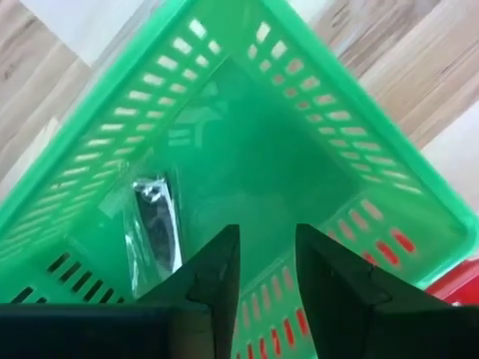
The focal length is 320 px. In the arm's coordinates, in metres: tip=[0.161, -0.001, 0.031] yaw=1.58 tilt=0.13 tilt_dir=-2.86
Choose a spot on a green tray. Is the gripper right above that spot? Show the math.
Green tray: at (250, 159)
Going straight down, the gripper lands at: (267, 202)
Error right in the image ≈ -0.008 m
Error up in the image ≈ 0.020 m
Image right, in the arm's axes = (cos(yaw), sin(yaw)) = (cos(1.58), sin(1.58)) = (-0.009, 1.000)
Image up, in the arm's axes = (-sin(yaw), cos(yaw)) = (-1.000, -0.009)
Move = error right * image right + error up * image up = -0.008 * (-0.009, 1.000) + 0.020 * (-1.000, -0.009) = (-0.020, -0.008) m
New position = tip + move = (0.161, -0.001) + (-0.020, -0.008) = (0.141, -0.009) m
Length of the move = sqrt((-0.020)^2 + (-0.008)^2) = 0.022 m
Lined up (within 0.02 m)? 0.022 >= 0.02, so no
